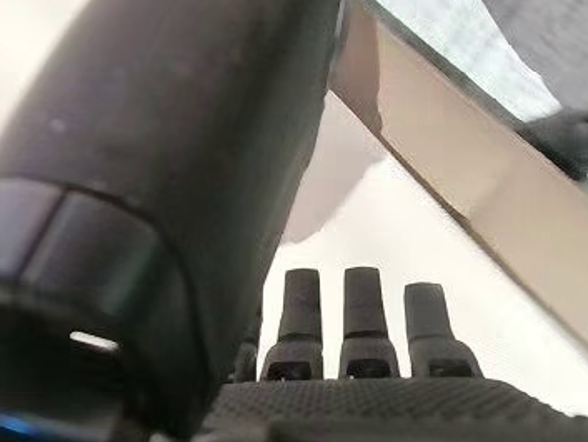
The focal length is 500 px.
sensor-to-spot at pixel (318, 215) distance: 37 centimetres
depth reading for the spot at pixel (575, 87): 55 centimetres
the spot at pixel (552, 272) range from camera: 34 centimetres
the spot at pixel (487, 324) z-depth: 33 centimetres
farther from lens, the spot at pixel (565, 94) or the spot at pixel (40, 5): The spot at pixel (565, 94)
the spot at pixel (445, 134) depth value: 38 centimetres
d(the spot at pixel (445, 134), the spot at pixel (40, 5)): 34 centimetres
